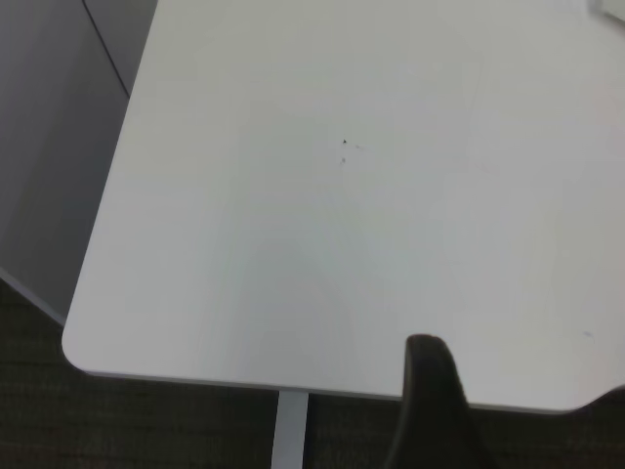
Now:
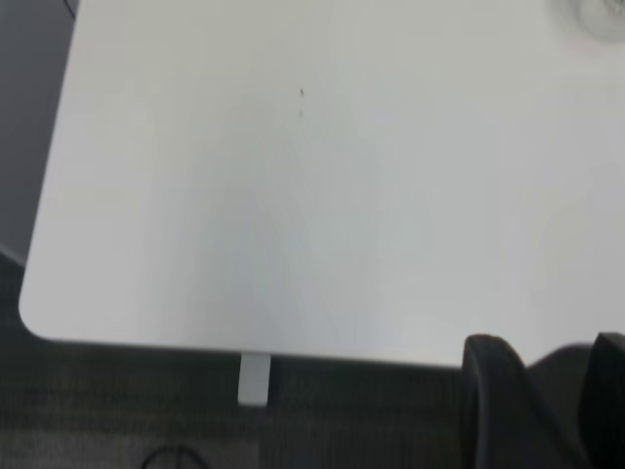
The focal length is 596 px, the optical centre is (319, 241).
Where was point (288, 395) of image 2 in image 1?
[323, 466]
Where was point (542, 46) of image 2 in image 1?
[578, 93]
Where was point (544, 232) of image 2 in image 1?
[590, 270]
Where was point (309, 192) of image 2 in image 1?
[348, 230]
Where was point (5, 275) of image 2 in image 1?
[46, 336]
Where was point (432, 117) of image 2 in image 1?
[470, 159]
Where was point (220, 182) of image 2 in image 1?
[261, 220]
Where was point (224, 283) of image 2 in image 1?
[263, 318]
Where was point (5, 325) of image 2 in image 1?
[42, 387]
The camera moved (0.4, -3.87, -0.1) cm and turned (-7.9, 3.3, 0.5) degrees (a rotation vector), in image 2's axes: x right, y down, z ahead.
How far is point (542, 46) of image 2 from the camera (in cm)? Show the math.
In image 1: (578, 93)
Lens distortion: small
With the camera's turn undone = (578, 93) rotated by (7.9, -3.3, -0.5) degrees = (547, 5)
Disparity in y = 5 - 46 = -41 px
Pixels from centre = 5 - 241 = -236 px
Depth = (focal length × move down - pixels from centre × move ahead) / disparity = (596 × (-3.87) - (-236) × (-0.1)) / (-41) = (-2306.52 - 23.6) / (-41) = -2330.12 / (-41) = 56.8 cm
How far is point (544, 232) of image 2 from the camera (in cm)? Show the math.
In image 1: (590, 270)
Lens distortion: small
With the camera's turn undone = (590, 270) rotated by (7.9, -3.3, -0.5) degrees = (550, 186)
Disparity in y = 186 - 232 = -46 px
Pixels from centre = 186 - 241 = -55 px
Depth = (focal length × move down - pixels from centre × move ahead) / disparity = (596 × (-3.87) - (-55) × (-0.1)) / (-46) = (-2306.52 - 5.5) / (-46) = -2312.02 / (-46) = 50.3 cm
